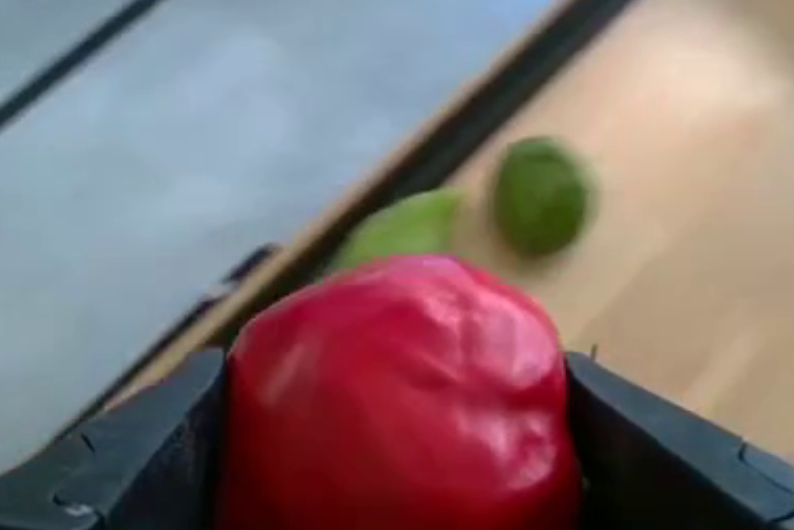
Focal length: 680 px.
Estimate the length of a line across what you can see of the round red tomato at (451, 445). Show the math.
Actual span ≈ 4.5 cm
Endpoints: (227, 445), (572, 445)
Apparent span = 572 - 227 = 345 px
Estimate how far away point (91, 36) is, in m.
1.754
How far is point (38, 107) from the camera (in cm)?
164.8
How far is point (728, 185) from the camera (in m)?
0.327
